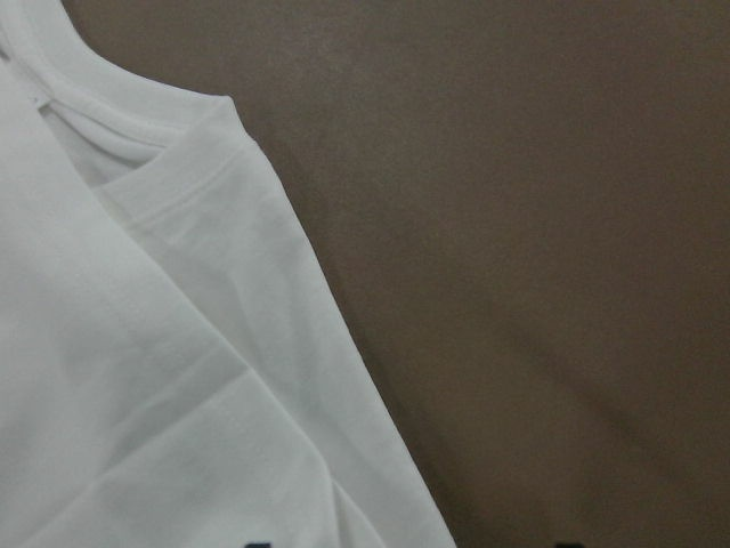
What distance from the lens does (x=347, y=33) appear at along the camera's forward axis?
21.5cm

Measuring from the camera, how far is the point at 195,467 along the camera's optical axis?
167 millimetres

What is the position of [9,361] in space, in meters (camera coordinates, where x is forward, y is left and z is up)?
(0.187, 0.127, -0.032)

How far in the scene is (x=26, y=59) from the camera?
0.235m

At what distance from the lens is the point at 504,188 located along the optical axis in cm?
18.9

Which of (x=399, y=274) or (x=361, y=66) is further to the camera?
(x=361, y=66)

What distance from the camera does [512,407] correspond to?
170 millimetres

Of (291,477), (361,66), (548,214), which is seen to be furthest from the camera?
(361,66)

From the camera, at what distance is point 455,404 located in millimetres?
173

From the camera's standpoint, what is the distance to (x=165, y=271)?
19.4 centimetres

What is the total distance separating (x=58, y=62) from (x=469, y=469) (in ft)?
0.780

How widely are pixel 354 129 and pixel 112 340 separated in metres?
0.115

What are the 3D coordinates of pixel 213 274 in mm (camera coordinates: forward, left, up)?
(196, 57, -1)

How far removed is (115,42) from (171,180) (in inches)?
3.03

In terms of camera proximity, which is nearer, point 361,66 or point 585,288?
point 585,288

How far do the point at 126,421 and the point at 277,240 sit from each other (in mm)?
79

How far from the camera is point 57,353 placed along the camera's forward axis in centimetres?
18.3

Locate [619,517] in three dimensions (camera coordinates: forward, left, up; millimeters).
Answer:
(157, -76, -73)

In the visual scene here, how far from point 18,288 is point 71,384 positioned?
45 mm

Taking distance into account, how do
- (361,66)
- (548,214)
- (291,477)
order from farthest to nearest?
(361,66)
(548,214)
(291,477)

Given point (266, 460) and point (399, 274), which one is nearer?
point (266, 460)

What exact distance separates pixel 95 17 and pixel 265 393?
19.0 centimetres

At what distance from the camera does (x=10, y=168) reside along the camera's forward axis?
0.691 feet
